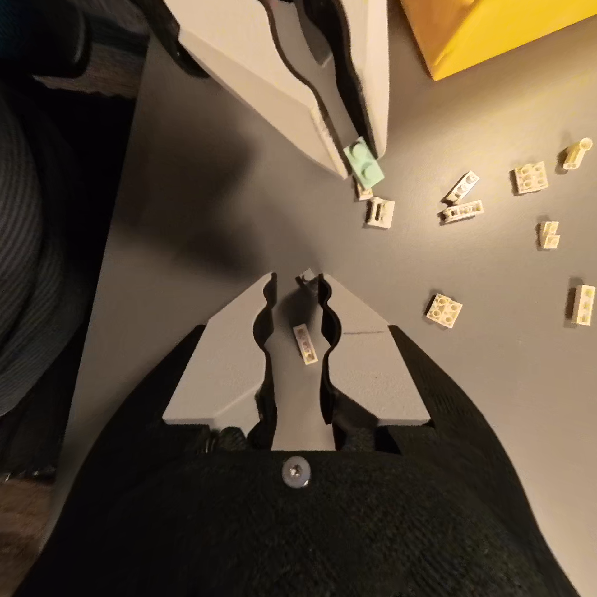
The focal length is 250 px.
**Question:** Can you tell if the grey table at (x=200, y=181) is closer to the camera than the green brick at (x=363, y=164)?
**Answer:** no

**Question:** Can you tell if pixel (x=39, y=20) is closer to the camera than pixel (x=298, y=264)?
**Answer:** no

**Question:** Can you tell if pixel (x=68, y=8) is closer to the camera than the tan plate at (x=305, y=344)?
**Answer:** no

